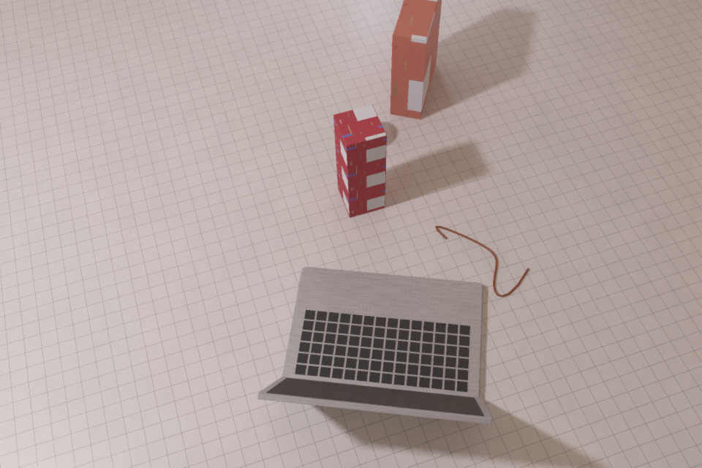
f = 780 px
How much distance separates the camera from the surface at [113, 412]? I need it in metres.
around 1.18 m
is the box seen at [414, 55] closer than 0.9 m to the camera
no
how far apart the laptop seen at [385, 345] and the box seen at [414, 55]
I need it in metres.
around 0.51 m
